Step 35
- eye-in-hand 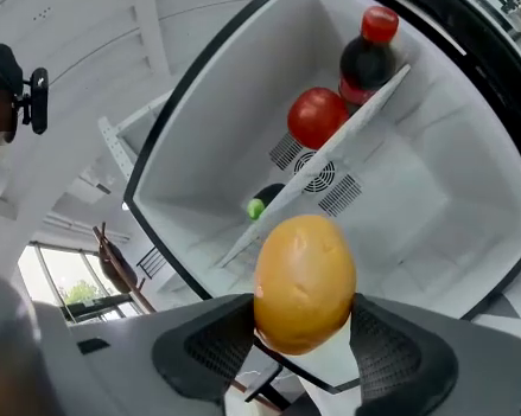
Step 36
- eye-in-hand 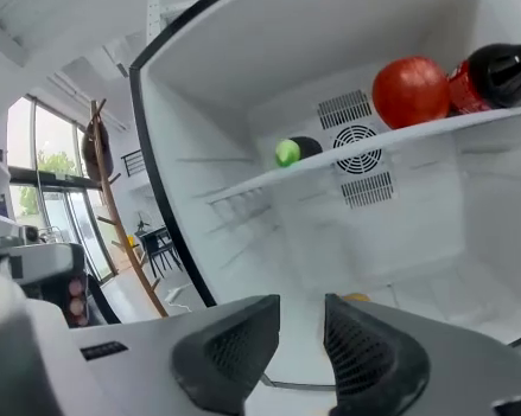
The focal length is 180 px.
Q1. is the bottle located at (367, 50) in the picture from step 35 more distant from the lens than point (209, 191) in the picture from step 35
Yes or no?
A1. no

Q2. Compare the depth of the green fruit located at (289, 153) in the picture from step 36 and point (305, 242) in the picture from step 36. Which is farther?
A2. I think point (305, 242) in the picture from step 36.

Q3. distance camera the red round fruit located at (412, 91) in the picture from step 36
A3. 0.102 m, roughly.

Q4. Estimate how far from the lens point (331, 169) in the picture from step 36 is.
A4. The depth is 0.292 m.

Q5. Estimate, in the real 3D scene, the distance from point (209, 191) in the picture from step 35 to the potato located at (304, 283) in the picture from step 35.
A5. The distance is about 0.334 m.

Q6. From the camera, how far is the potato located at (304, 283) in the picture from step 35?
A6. About 0.078 m from the camera.

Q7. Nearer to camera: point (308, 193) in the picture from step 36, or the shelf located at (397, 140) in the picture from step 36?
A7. The shelf located at (397, 140) in the picture from step 36 is closer to the camera.

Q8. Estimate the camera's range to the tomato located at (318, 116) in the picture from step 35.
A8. The camera is 0.183 m from the tomato located at (318, 116) in the picture from step 35.

